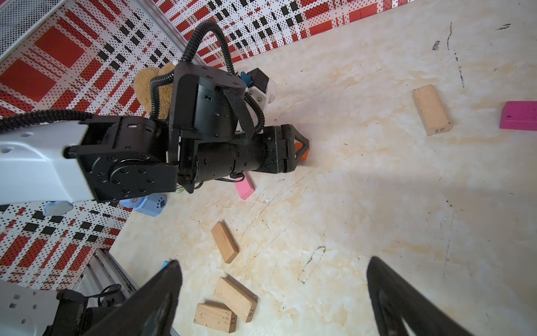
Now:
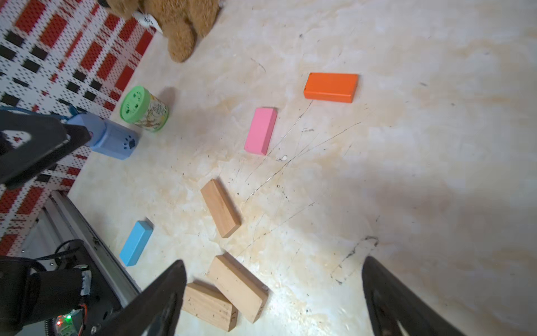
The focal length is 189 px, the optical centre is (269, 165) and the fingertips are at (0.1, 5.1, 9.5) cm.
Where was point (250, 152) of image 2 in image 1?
[245, 199]
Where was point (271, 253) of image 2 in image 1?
[259, 269]
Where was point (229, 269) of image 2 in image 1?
[229, 285]
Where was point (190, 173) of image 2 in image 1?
[204, 220]
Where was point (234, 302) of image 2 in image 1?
[232, 308]
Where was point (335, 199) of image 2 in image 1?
[299, 224]
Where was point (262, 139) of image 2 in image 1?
[252, 189]
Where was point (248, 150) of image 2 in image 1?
[243, 198]
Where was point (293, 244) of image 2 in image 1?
[273, 260]
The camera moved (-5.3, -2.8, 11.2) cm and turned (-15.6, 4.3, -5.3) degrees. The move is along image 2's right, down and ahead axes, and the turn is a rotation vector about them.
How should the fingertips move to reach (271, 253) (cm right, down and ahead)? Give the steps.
In image 1: (259, 269)
Lens distortion: small
Corrected for the turn = (259, 269) rotated by (15.6, -4.3, 5.3) degrees = (240, 208)
Parallax in y = 208 - 253 = -45 px
Pixels from centre = 208 - 165 = 43 px
Depth = (focal length × move down - pixels from centre × move ahead) / parallax = (189 × (-2.8) - 43 × 11.2) / (-45) = (-529.2 - 481.6) / (-45) = -1010.8 / (-45) = 22.5 cm
Right of the camera ≈ 0.2 cm
Down from the camera ≈ 9.8 cm
Offset = (right, down, depth) - fingertips = (0.2, 9.8, 22.5) - (0.1, 5.1, 9.5) = (0.1, 4.7, 13.0) cm
Between the fingers? no
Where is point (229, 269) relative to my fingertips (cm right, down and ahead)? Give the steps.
In image 1: (229, 285)
Lens distortion: small
Corrected for the turn = (229, 285) rotated by (15.6, -4.3, 5.3) degrees = (212, 219)
Parallax in y = 219 - 269 = -50 px
Pixels from centre = 219 - 165 = 54 px
Depth = (focal length × move down - pixels from centre × move ahead) / parallax = (189 × (-2.8) - 54 × 11.2) / (-50) = (-529.2 - 604.8) / (-50) = -1134 / (-50) = 22.7 cm
Right of the camera ≈ -4.9 cm
Down from the camera ≈ 11.8 cm
Offset = (right, down, depth) - fingertips = (-4.9, 11.8, 22.7) - (0.1, 5.1, 9.5) = (-5.0, 6.7, 13.2) cm
Between the fingers? no
